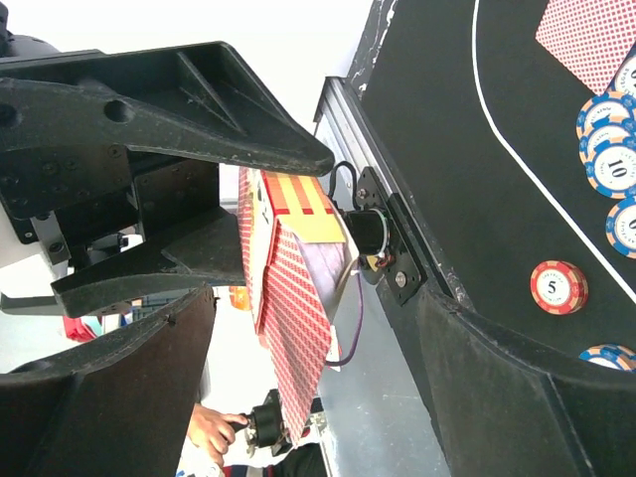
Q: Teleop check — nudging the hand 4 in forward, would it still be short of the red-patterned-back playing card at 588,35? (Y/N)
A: Y
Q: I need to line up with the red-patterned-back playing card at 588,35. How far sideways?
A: Right 18.1 cm
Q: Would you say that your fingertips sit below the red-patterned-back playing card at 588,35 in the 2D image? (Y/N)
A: Y
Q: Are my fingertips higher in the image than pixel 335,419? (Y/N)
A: Y
